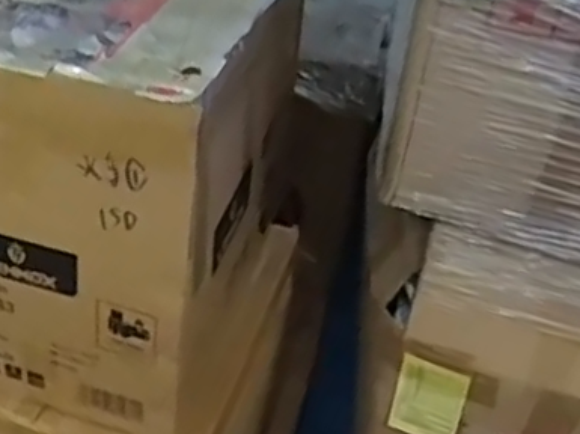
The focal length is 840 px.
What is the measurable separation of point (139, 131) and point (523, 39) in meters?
0.374

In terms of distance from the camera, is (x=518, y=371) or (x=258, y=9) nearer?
(x=258, y=9)

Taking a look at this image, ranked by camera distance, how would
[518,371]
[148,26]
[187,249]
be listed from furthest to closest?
[518,371]
[148,26]
[187,249]

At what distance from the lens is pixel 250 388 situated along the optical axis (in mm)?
1273

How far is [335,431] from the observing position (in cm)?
143.7

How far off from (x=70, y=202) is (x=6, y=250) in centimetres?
11.4

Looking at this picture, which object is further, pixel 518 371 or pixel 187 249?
pixel 518 371

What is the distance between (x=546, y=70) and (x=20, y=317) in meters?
0.587

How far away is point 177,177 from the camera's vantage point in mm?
749

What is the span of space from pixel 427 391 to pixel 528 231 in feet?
0.812

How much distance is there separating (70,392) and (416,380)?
410 millimetres

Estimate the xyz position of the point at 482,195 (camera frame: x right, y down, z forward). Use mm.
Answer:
(191, -25, 914)

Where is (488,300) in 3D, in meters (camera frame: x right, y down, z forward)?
(0.211, 0.088, 0.993)

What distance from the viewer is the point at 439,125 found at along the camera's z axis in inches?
35.10

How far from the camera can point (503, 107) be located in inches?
34.15

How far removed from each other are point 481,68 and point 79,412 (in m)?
0.565

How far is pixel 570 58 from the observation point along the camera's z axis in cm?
83.0

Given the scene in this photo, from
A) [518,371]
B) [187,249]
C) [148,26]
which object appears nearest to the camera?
[187,249]

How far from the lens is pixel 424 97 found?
0.885 meters

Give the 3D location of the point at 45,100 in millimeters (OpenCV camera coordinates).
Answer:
(-222, -106, 738)

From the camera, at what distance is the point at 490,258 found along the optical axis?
966 millimetres

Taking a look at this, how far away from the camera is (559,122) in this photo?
86.1cm
